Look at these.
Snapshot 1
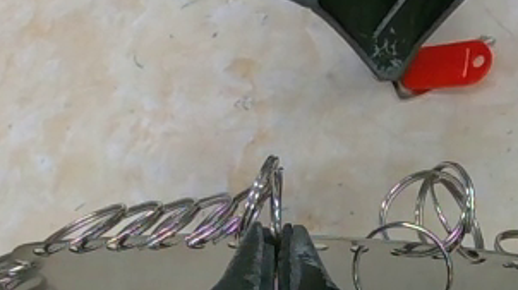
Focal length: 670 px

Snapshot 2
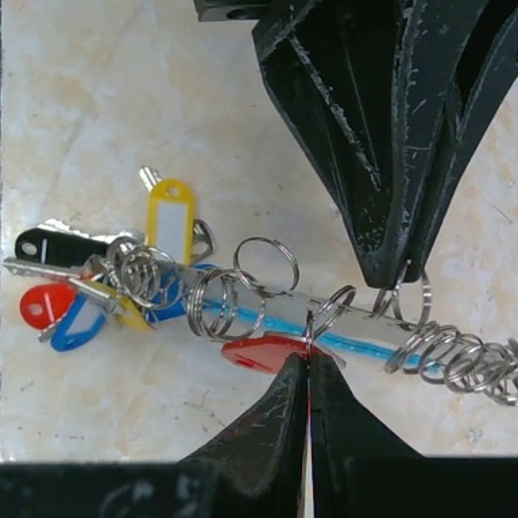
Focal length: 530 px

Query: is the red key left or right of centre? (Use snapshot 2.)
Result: Left
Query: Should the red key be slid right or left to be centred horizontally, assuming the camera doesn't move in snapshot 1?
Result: Left
